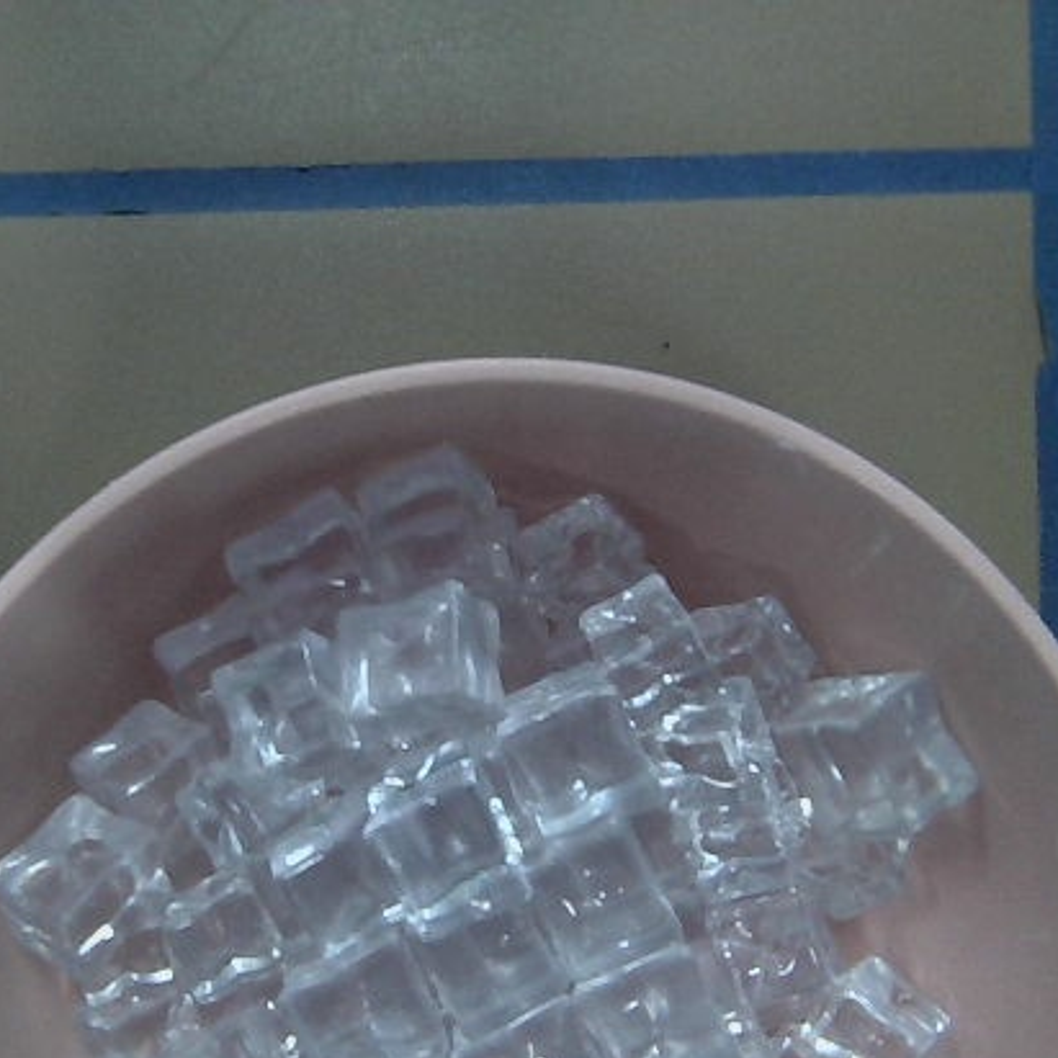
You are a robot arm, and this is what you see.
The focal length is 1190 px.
Input: If you ran np.fliplr on the photo, which side would the ice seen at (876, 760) appear on, left or right?
Output: left
Input: Pulling the ice to centre it in the picture: is the trailing edge its left or right side?
Output: right
